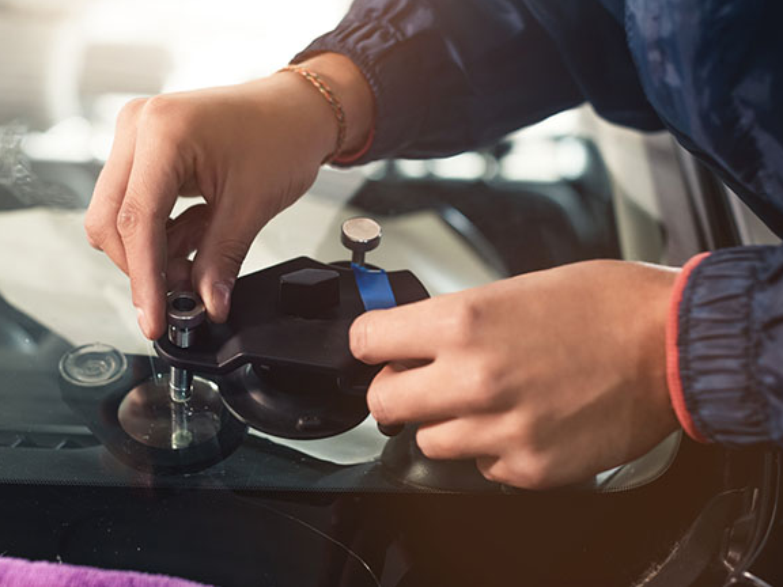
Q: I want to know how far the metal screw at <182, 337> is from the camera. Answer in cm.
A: Around 58.2 centimetres.
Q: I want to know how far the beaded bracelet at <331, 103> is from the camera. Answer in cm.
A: Maybe 68.7 centimetres.
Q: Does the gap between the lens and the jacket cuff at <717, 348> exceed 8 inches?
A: Yes.
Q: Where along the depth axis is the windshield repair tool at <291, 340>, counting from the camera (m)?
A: About 0.574 metres from the camera.
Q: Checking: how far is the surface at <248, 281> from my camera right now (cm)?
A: Depth: 61.2 centimetres.
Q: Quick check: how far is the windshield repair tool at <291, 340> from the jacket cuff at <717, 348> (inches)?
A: 6.9 inches
